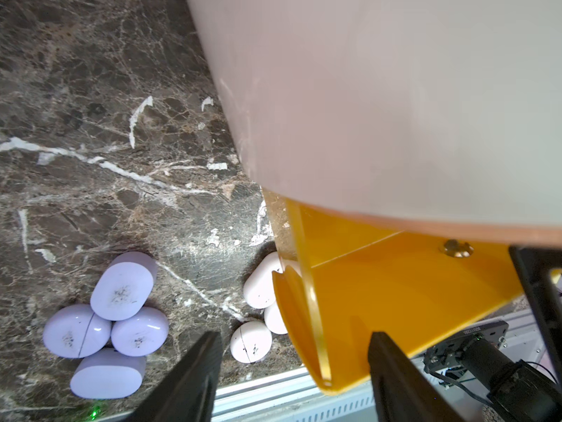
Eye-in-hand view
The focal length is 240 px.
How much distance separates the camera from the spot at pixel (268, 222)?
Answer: 256 mm.
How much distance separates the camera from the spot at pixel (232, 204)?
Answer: 241 mm.
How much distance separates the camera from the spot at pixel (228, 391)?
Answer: 321 mm.
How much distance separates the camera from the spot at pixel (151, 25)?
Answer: 183 mm.
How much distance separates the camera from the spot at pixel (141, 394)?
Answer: 287 mm.
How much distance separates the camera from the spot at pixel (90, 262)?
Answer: 227 mm.
